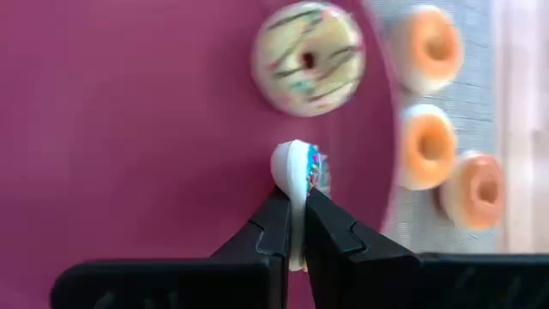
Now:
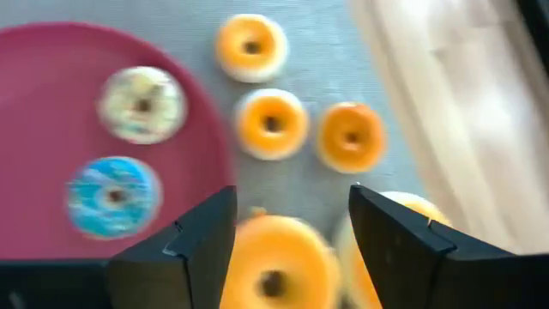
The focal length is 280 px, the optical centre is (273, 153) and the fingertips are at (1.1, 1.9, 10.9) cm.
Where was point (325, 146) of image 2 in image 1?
[459, 193]
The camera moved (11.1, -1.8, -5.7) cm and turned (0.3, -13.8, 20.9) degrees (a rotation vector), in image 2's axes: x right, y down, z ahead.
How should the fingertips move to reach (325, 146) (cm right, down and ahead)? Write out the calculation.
Same point in image 1: (459, 193)
Lens distortion: small
Without the rotation = (459, 193) rotated by (-0.3, 13.8, -20.9) degrees = (579, 105)
Parallax in x = 579 − 325 = 254 px
Pixels from centre = 579 − 273 = 306 px
Depth = (focal length × move right − pixels from centre × move ahead) ÷ parallax = (280 × 11.1 − 306 × (-5.7)) ÷ 254 = (3108 − (-1744.2)) ÷ 254 = 4852.2 ÷ 254 = 19.1 cm
Right of the camera = (x − centre x) × depth ÷ focal length = (325 − 273) × 19.1 ÷ 280 = 3.5 cm
Down from the camera = (y − centre y) × depth ÷ focal length = (146 − 153) × 19.1 ÷ 280 = -0.5 cm
Offset = (right, down, depth) − fingertips = (3.5, -0.5, 19.1) − (1.1, 1.9, 10.9) = (2.4, -2.4, 8.2) cm
If I closed now, would that point be between the fingertips? no
